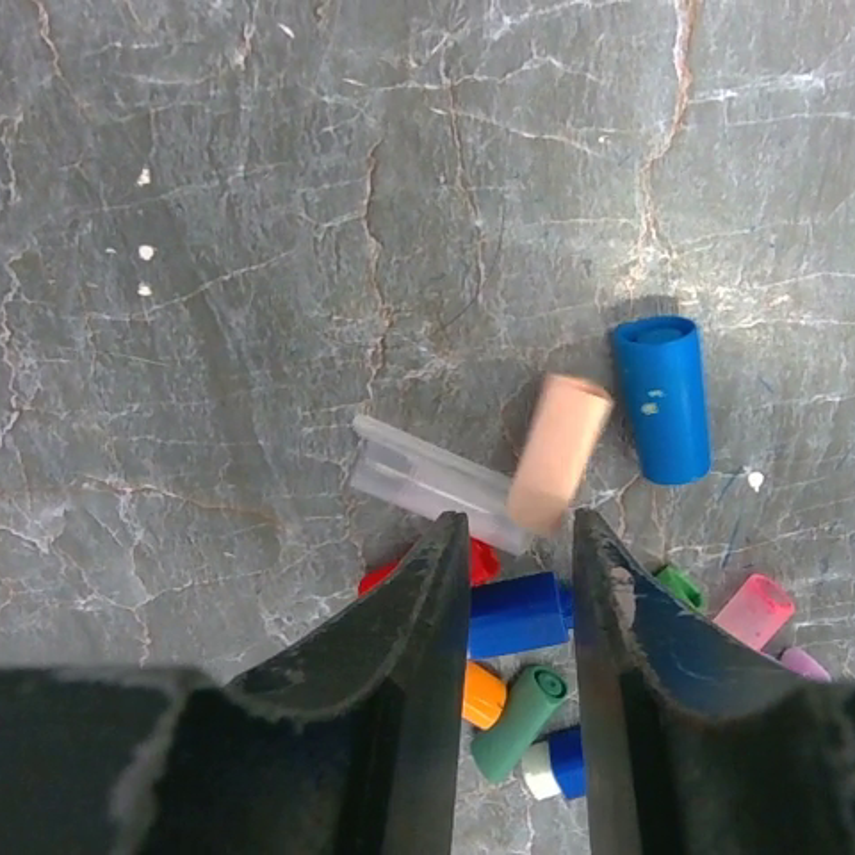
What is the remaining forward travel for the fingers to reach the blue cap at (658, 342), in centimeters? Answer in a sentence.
The approach-axis offset between the TCP and the blue cap at (658, 342) is 2.2 centimeters.
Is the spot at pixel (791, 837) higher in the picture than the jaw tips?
No.
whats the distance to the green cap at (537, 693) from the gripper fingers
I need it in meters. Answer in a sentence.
The green cap at (537, 693) sits 0.058 meters from the gripper's fingertips.
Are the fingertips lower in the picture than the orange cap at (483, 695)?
No.
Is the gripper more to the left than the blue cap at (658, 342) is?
Yes.
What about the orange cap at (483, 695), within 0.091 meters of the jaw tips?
Yes.
